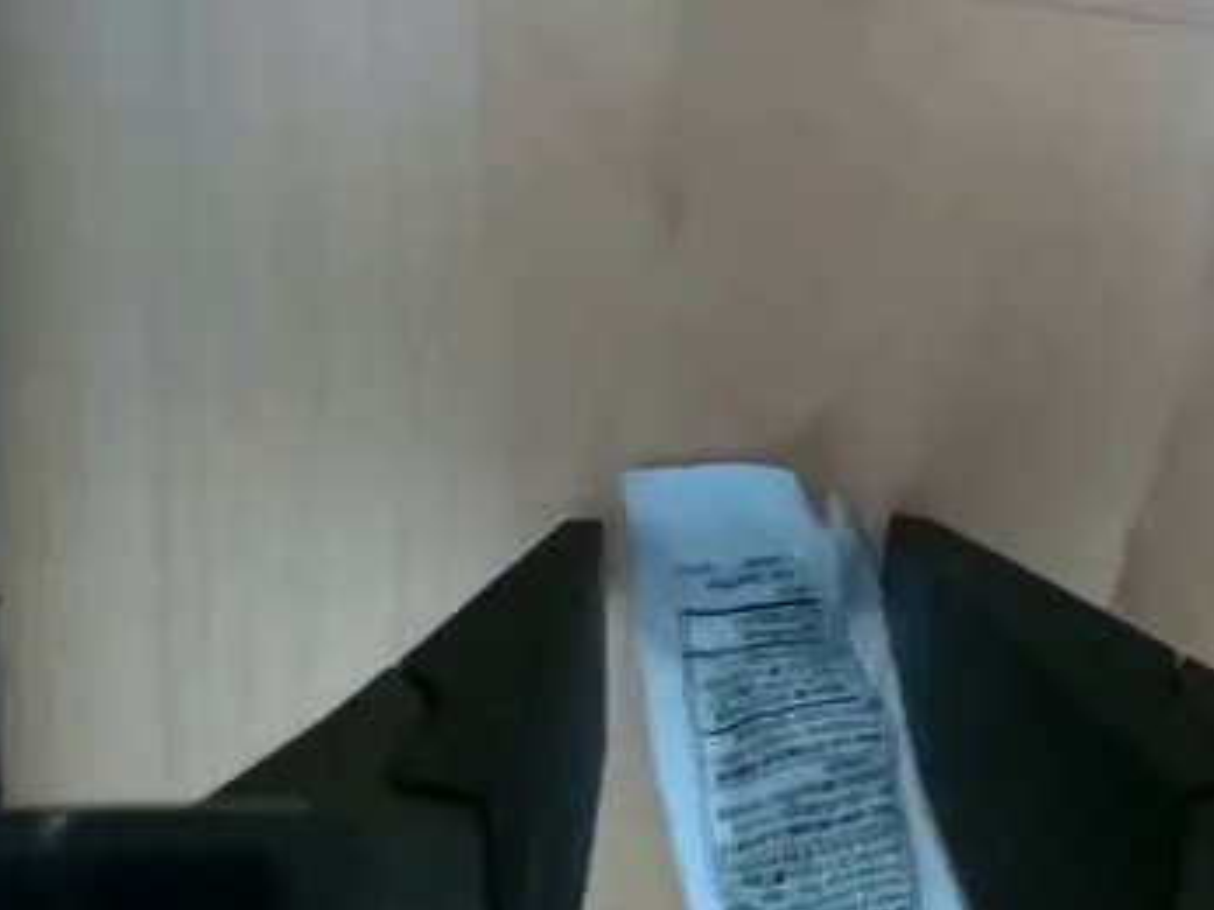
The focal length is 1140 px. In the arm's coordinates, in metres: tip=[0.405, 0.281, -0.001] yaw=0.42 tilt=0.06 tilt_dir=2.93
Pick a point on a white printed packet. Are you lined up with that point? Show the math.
White printed packet: pixel (753, 715)
Where the gripper would land: (740, 555)
Offset right in the picture ≈ 0.001 m
Offset up in the picture ≈ -0.009 m
Picture right, in the arm's axes = (cos(yaw), sin(yaw)) = (cos(0.42), sin(0.42)) = (0.913, 0.408)
Picture up, in the arm's axes = (-sin(yaw), cos(yaw)) = (-0.408, 0.913)
Move = offset right × picture right + offset up × picture up = 0.001 × (0.913, 0.408) + (-0.009) × (-0.408, 0.913) = (0.005, -0.008) m
Goal = tip + move = (0.405, 0.281) + (0.005, -0.008) = (0.410, 0.273) m
Distance to move = √(0.005² + (-0.008)²) = 0.009 m
Lined up (within 0.02 m)? 0.009 < 0.02, so yes
